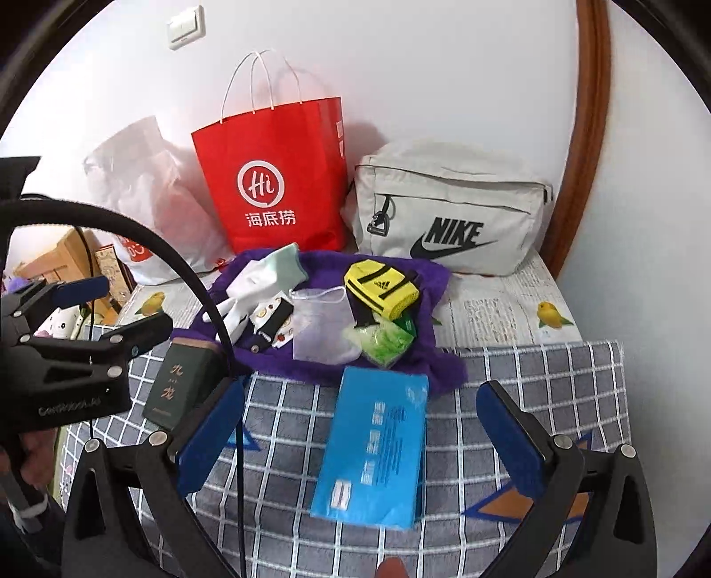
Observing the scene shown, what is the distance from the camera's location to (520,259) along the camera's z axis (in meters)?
0.423

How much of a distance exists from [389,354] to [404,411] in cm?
8.9

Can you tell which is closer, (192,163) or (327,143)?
(327,143)

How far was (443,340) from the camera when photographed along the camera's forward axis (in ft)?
1.181

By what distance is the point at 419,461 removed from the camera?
20.3 cm

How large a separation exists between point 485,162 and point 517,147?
137 millimetres

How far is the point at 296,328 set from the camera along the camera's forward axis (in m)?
0.346

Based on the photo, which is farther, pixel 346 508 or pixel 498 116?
pixel 498 116

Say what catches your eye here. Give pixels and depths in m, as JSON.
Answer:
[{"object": "grey checked cloth", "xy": [511, 378], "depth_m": 0.298}, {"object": "blue packet", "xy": [373, 449], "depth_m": 0.213}, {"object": "beige bag", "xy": [449, 209], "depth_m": 0.384}]

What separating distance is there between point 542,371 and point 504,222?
236 millimetres

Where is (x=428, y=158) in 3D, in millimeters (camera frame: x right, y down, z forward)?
(106, -229, 382)

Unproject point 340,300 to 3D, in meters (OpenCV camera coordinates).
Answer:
(-0.028, -0.002, 0.364)

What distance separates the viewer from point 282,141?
333 millimetres

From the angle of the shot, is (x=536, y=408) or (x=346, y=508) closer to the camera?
(x=346, y=508)

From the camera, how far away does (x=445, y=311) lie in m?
0.393

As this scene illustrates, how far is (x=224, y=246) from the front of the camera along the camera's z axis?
50.4cm

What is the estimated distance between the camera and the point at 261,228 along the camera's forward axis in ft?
1.474

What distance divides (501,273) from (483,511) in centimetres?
37.8
